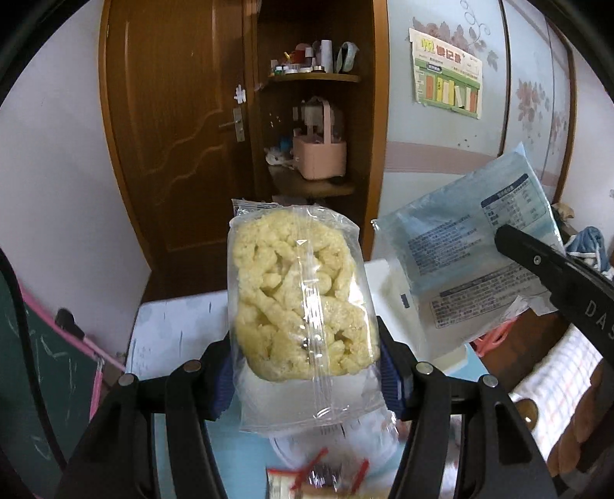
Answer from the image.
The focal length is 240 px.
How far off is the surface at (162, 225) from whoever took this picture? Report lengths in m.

Around 1.308 metres.

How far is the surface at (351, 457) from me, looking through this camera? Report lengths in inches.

Roughly 9.0 inches from the viewpoint.

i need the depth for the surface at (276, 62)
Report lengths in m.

Depth: 0.906 metres.

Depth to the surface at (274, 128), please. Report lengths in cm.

I'd say 115.2 centimetres.

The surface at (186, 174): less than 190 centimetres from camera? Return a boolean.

true

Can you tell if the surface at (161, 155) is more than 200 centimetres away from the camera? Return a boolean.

false

